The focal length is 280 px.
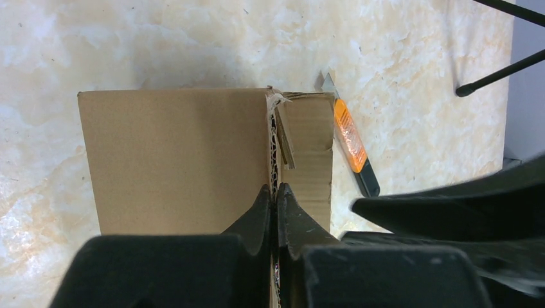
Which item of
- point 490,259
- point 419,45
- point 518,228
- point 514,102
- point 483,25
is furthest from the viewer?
point 514,102

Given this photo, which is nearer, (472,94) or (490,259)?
(490,259)

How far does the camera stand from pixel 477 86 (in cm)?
43.5

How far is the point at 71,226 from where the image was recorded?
0.244 metres

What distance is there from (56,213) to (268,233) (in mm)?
245

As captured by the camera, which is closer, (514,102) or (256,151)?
(256,151)

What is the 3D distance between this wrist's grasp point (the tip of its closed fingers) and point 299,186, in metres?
0.116

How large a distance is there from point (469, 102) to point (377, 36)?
0.254 m

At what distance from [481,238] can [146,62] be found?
0.935ft

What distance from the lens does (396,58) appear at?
38.7cm

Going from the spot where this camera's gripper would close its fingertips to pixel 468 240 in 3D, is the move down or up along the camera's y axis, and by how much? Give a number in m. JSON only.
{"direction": "down", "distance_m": 0.033}

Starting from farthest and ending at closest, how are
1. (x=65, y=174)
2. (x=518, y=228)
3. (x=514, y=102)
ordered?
(x=514, y=102) → (x=65, y=174) → (x=518, y=228)

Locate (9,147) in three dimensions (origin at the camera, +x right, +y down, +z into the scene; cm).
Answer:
(-20.8, -0.5, 21.4)

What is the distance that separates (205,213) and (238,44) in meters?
0.185

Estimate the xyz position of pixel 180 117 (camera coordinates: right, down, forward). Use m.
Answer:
(-0.057, -0.021, 0.163)

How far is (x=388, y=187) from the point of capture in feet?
1.419

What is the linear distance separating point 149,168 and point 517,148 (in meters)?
0.767

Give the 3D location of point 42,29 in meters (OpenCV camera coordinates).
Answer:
(-0.179, -0.095, 0.210)

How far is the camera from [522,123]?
1.936 feet

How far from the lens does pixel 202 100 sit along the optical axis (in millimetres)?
160

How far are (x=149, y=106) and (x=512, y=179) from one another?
0.670ft

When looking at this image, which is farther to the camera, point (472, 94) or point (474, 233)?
point (472, 94)

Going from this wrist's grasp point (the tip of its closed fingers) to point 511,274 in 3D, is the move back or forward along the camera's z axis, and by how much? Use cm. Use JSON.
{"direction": "back", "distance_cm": 3.4}

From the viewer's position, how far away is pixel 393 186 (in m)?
0.438

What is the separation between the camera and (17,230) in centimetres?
22.7

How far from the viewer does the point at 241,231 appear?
0.273 feet

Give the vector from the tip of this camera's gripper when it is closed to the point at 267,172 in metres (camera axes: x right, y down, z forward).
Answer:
(-0.006, -0.009, 0.014)
